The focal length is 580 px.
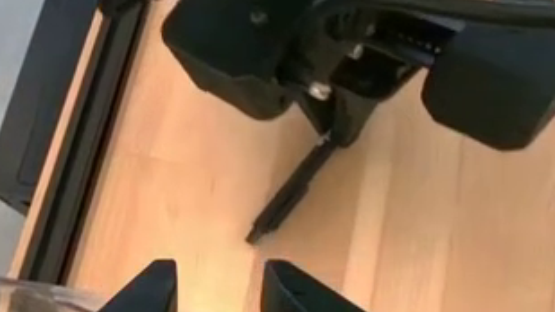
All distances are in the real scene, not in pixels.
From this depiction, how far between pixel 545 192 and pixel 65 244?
9.91 inches

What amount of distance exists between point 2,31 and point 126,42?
4.051ft

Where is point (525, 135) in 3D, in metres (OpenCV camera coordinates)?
(0.082, -0.007, 0.217)

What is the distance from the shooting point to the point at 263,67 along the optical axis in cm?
20.3

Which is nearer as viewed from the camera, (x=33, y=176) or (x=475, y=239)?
(x=475, y=239)

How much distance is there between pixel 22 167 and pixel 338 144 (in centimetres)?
54.8

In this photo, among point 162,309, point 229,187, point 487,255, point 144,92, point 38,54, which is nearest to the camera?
point 162,309

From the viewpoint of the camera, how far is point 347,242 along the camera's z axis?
313 millimetres

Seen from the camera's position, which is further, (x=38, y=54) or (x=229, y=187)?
(x=38, y=54)

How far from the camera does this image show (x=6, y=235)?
117.1cm

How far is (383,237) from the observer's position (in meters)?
0.313

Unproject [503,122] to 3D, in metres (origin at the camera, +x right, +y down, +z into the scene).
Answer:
(0.076, -0.011, 0.218)

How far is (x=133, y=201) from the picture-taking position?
0.329m

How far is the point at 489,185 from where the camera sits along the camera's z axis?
32.1 centimetres

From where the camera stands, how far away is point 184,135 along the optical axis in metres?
0.343

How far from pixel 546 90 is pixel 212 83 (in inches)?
4.35

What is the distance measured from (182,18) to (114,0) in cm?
17.9

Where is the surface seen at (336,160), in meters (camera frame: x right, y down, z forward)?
(0.031, 0.003, 0.331)

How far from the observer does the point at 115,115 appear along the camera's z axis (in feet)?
1.144

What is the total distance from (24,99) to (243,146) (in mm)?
552

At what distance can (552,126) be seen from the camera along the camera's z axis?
0.331 metres

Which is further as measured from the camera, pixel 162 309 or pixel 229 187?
pixel 229 187

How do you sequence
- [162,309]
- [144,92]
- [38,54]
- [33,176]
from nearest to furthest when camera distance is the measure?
[162,309] < [144,92] < [33,176] < [38,54]
